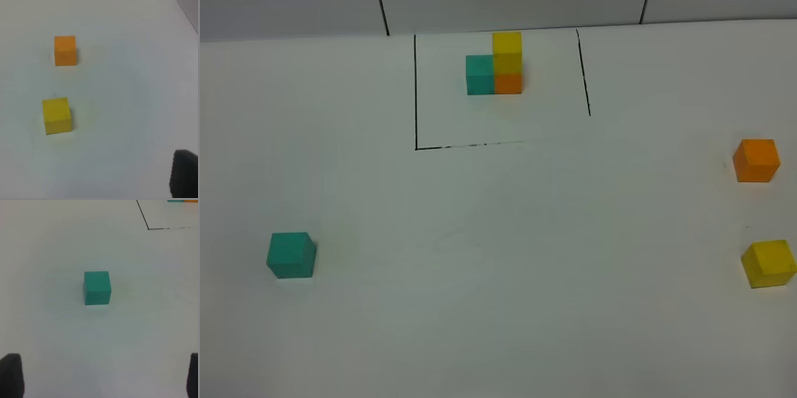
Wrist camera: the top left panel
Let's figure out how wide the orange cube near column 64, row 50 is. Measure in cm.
4.0 centimetres
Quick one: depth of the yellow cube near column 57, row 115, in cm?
38.2 centimetres
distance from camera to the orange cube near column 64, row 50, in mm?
469 millimetres
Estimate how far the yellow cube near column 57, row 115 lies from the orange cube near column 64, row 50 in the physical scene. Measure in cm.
14.3 centimetres
